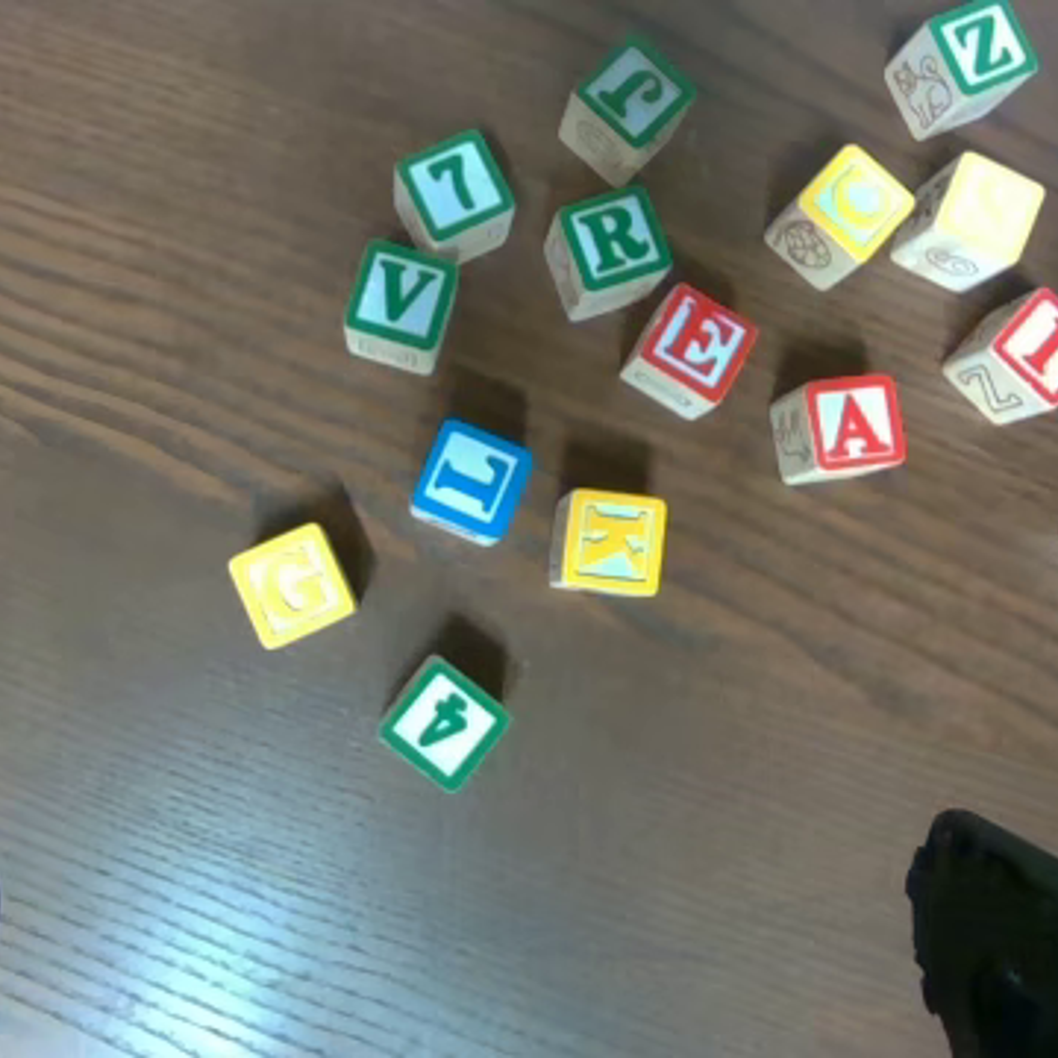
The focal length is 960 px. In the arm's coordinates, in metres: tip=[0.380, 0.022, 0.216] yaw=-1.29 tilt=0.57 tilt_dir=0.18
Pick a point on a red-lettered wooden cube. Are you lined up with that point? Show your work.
Red-lettered wooden cube: at (689, 357)
Going straight down, the gripper lands at: (397, 713)
Offset right in the image ≈ 0.089 m
Offset up in the image ≈ 0.111 m
Image right, in the arm's axes = (cos(yaw), sin(yaw)) = (cos(-1.29), sin(-1.29)) = (0.277, -0.961)
Image up, in the arm's axes = (-sin(yaw), cos(yaw)) = (0.961, 0.277)
Move = offset right × image right + offset up × image up = 0.089 × (0.277, -0.961) + 0.111 × (0.961, 0.277) = (0.131, -0.055) m
New position = tip + move = (0.380, 0.022) + (0.131, -0.055) = (0.511, -0.033) m
Length of the move = √(0.131² + (-0.055)²) = 0.142 m
Lined up (within 0.02 m)? 0.142 ≥ 0.02, so no
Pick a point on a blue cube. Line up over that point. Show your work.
Blue cube: at (468, 498)
Going straight down, the gripper lands at: (397, 713)
Offset right in the image ≈ 0.020 m
Offset up in the image ≈ 0.065 m
Image right, in the arm's axes = (cos(yaw), sin(yaw)) = (cos(-1.29), sin(-1.29)) = (0.277, -0.961)
Image up, in the arm's axes = (-sin(yaw), cos(yaw)) = (0.961, 0.277)
Move = offset right × image right + offset up × image up = 0.020 × (0.277, -0.961) + 0.065 × (0.961, 0.277) = (0.068, -0.001) m
New position = tip + move = (0.380, 0.022) + (0.068, -0.001) = (0.448, 0.021) m
Length of the move = √(0.068² + (-0.001)²) = 0.068 m
Lined up already (within 0.02 m)? 0.068 ≥ 0.02, so no
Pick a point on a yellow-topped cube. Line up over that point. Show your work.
Yellow-topped cube: at (962, 236)
Going straight down, the gripper lands at: (397, 713)
Offset right in the image ≈ 0.180 m
Offset up in the image ≈ 0.153 m
Image right, in the arm's axes = (cos(yaw), sin(yaw)) = (cos(-1.29), sin(-1.29)) = (0.277, -0.961)
Image up, in the arm's axes = (-sin(yaw), cos(yaw)) = (0.961, 0.277)
Move = offset right × image right + offset up × image up = 0.180 × (0.277, -0.961) + 0.153 × (0.961, 0.277) = (0.197, -0.131) m
New position = tip + move = (0.380, 0.022) + (0.197, -0.131) = (0.577, -0.109) m
Length of the move = √(0.197² + (-0.131)²) = 0.237 m
Lined up already (within 0.02 m)? 0.237 ≥ 0.02, so no
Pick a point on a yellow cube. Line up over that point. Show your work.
Yellow cube: at (292, 583)
Going straight down, the gripper lands at: (397, 713)
Offset right in the image ≈ -0.033 m
Offset up in the image ≈ 0.039 m
Image right, in the arm's axes = (cos(yaw), sin(yaw)) = (cos(-1.29), sin(-1.29)) = (0.277, -0.961)
Image up, in the arm's axes = (-sin(yaw), cos(yaw)) = (0.961, 0.277)
Move = offset right × image right + offset up × image up = -0.033 × (0.277, -0.961) + 0.039 × (0.961, 0.277) = (0.028, 0.043) m
New position = tip + move = (0.380, 0.022) + (0.028, 0.043) = (0.408, 0.065) m
Length of the move = √(0.028² + 0.043²) = 0.051 m
Lined up already (within 0.02 m)? 0.051 ≥ 0.02, so no
